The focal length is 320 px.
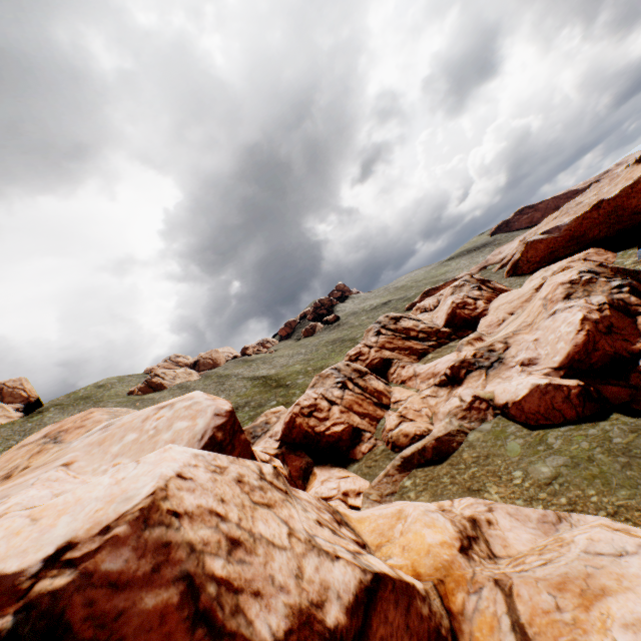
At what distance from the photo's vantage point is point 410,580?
9922 mm

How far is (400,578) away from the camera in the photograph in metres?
9.55

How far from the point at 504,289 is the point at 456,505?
46187 millimetres

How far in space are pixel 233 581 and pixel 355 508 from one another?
20413 mm

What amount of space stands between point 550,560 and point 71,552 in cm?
1435

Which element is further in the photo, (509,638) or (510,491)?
(510,491)

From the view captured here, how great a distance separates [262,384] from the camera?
6494cm

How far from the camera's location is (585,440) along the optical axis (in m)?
20.5

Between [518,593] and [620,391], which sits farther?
[620,391]

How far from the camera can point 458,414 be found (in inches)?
1113

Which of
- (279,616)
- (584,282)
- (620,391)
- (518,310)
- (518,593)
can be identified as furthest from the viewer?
(518,310)

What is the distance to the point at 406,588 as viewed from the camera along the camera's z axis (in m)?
9.25

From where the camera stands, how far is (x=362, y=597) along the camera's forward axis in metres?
7.99

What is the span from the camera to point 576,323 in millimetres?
24906

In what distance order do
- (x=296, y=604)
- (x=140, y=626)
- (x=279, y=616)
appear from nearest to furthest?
1. (x=140, y=626)
2. (x=279, y=616)
3. (x=296, y=604)

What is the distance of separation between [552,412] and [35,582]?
28.1m

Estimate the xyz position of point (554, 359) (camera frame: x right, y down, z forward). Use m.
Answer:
(18.97, 3.13, 26.00)

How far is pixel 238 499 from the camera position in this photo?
867 cm

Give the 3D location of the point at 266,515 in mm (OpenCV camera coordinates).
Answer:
(-1460, 5309, 8734)

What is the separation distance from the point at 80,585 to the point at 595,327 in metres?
31.4

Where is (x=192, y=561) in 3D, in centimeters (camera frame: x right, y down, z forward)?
(-262, 494, 658)

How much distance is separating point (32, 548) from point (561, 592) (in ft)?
46.7

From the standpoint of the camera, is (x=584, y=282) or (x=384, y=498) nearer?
(x=384, y=498)
